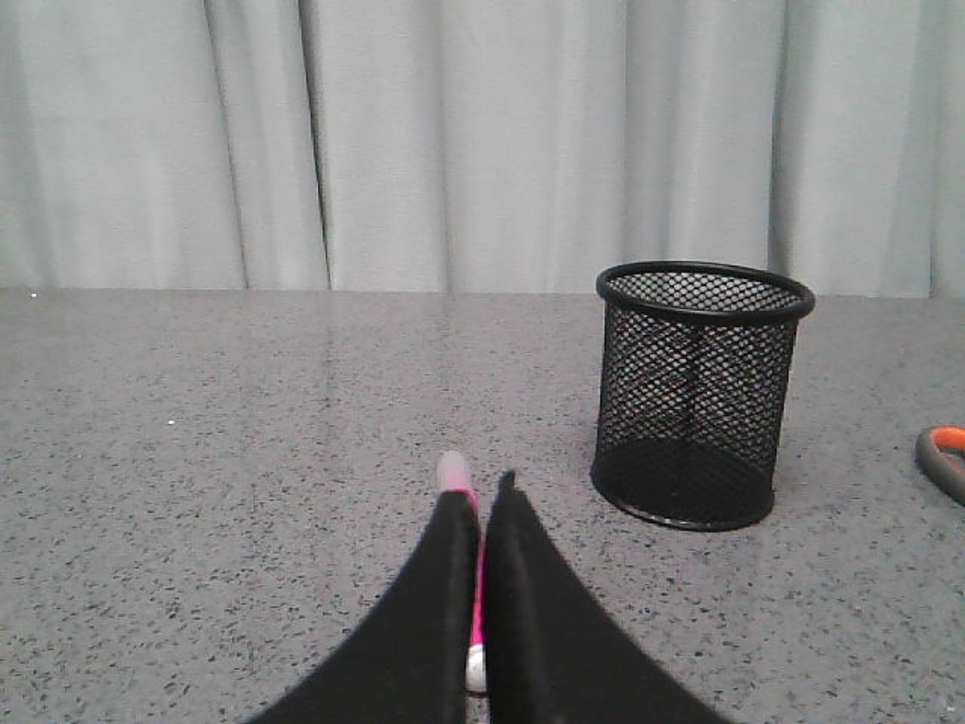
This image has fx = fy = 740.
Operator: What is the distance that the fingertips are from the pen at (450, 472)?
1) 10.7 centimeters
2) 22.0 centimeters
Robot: 2
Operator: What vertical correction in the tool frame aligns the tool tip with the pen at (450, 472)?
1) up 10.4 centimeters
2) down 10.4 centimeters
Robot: 2
